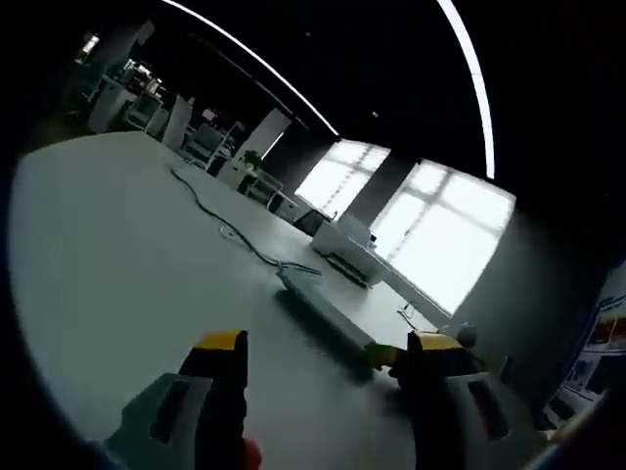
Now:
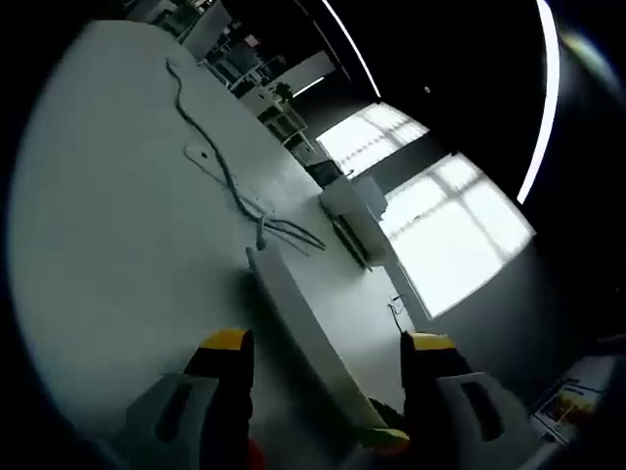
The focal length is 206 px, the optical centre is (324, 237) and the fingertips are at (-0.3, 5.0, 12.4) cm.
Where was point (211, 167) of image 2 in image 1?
[238, 241]
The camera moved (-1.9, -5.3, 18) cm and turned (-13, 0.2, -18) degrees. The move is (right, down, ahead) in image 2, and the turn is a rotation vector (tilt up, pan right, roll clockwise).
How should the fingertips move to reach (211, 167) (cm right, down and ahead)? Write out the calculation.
In image 1: (238, 241)
Lens distortion: too large to triangulate
Depth by eye ≈ 23.3 cm
Right of the camera ≈ -15.1 cm
Down from the camera ≈ -9.2 cm
Offset = (right, down, depth) - fingertips = (-15.1, -9.2, 23.3) - (-0.3, 5.0, 12.4) = (-14.8, -14.2, 10.9) cm
Would closing now pinch that exact spot? no
